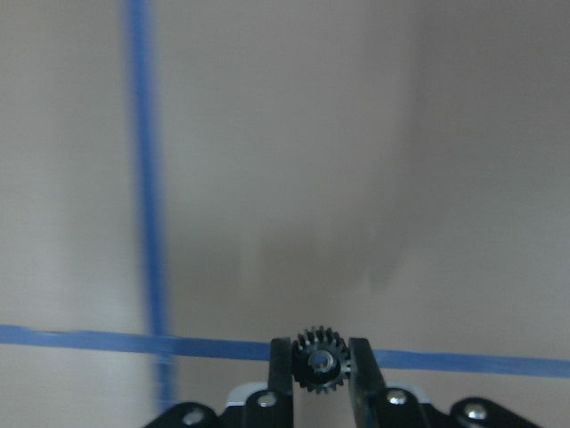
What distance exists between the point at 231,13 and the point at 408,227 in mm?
122

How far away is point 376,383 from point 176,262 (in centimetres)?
11.2

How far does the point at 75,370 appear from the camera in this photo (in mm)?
206

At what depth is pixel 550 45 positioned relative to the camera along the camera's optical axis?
0.176m

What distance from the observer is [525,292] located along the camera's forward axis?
7.86 inches

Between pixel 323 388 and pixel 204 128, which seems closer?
pixel 323 388

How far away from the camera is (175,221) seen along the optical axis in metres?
0.191

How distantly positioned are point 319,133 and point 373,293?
0.265 feet

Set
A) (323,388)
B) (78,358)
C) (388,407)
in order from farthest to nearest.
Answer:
(78,358)
(323,388)
(388,407)

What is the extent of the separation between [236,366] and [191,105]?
0.417 feet

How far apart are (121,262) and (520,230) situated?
188 millimetres

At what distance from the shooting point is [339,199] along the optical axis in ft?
0.621

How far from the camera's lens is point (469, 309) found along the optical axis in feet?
0.660

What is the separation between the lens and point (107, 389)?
0.209m

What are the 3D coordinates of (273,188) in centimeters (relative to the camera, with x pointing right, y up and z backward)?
(-0.6, 1.2, -18.8)

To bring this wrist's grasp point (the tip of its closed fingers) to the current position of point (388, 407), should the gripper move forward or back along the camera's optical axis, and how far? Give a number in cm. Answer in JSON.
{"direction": "back", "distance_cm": 5.2}

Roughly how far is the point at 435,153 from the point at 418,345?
0.309ft

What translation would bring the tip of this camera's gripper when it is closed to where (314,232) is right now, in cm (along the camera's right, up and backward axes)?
(0.0, 5.0, -3.2)

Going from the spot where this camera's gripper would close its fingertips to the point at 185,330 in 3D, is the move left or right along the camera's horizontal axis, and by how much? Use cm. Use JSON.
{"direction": "left", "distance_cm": 6.2}

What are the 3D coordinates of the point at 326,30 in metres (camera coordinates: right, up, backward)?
(0.016, 0.078, -0.174)

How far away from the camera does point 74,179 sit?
0.610ft

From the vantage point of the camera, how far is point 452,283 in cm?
19.8

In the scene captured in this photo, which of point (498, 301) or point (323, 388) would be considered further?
point (498, 301)

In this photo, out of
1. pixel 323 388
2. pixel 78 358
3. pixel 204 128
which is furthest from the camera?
pixel 78 358

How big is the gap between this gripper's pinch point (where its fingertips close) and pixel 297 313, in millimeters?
42

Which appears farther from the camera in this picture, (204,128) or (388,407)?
(204,128)

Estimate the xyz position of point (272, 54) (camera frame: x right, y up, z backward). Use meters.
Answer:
(-0.006, 0.068, -0.176)
